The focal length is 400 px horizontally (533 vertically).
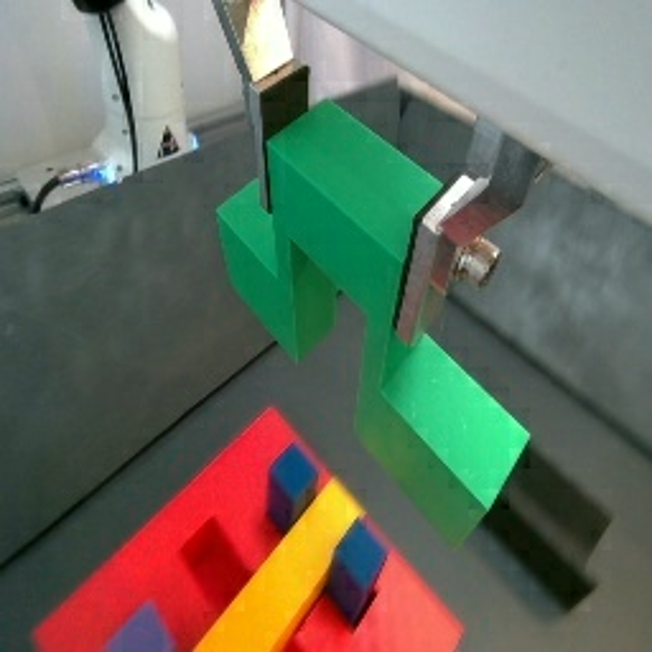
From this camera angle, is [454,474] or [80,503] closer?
[454,474]

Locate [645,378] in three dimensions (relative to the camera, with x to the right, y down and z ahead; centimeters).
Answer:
(42.8, 4.9, 51.6)

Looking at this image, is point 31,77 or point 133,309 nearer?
point 133,309

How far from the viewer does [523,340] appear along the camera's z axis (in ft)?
1.922

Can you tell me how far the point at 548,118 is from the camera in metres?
0.059

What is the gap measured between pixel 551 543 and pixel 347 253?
1.186ft

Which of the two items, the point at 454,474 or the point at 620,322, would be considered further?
the point at 620,322

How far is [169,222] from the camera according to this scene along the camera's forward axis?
1.486 feet

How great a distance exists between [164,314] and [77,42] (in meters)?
0.512

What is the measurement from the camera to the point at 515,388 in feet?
1.800

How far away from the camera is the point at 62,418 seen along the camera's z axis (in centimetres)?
38.3

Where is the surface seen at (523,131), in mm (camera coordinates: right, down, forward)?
(33, -24, 63)

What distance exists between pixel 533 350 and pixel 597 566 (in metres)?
0.232

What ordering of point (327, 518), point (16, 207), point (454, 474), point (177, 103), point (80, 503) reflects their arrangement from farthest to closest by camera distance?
1. point (16, 207)
2. point (177, 103)
3. point (80, 503)
4. point (327, 518)
5. point (454, 474)

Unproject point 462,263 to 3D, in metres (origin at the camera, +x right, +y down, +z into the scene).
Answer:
(0.039, -0.013, 0.107)

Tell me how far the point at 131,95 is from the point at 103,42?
0.055 m

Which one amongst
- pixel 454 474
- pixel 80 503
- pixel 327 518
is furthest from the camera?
pixel 80 503

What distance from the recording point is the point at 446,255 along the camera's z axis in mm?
105

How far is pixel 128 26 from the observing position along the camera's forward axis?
1.621 feet

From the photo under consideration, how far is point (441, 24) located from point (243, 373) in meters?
0.465

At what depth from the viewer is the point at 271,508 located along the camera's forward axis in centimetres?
33.9

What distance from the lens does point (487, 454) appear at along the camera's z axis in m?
0.152

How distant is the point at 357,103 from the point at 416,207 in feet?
1.858
